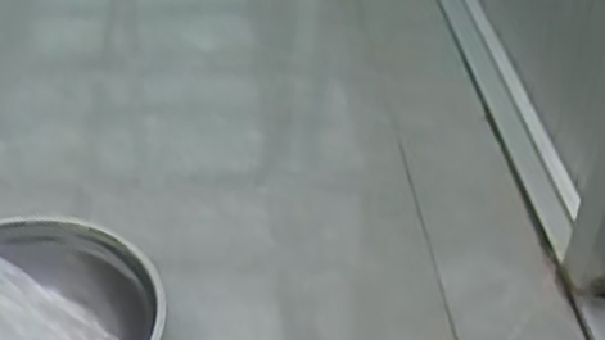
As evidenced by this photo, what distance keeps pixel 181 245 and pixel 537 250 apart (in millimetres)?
391

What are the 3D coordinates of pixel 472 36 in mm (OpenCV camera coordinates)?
(222, -175, 1209)

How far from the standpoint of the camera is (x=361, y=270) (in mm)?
883

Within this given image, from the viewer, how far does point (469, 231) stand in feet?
3.174

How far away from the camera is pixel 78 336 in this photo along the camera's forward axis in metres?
0.772

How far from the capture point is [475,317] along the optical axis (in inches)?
35.59

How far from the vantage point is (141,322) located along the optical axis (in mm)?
790

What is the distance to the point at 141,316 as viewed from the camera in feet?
2.620

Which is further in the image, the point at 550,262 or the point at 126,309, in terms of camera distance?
the point at 550,262

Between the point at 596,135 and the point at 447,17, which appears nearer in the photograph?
the point at 596,135

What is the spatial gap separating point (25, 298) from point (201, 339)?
205 mm

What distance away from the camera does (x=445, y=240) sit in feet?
3.195

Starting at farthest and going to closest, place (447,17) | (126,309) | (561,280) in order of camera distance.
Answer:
(447,17), (561,280), (126,309)

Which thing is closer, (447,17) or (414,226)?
(414,226)

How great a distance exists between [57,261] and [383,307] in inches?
12.37

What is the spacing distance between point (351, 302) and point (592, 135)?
11.17 inches

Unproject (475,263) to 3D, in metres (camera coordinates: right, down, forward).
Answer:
(0.177, 0.096, 0.930)

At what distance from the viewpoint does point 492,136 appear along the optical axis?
1.176 m

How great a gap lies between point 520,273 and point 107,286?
1.374 feet

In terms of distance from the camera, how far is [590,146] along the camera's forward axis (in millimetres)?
896

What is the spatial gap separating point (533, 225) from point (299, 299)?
28.3cm

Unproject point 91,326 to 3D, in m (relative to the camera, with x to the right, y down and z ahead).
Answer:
(-0.190, 0.142, 0.796)

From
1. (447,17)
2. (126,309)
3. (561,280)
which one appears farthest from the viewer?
(447,17)
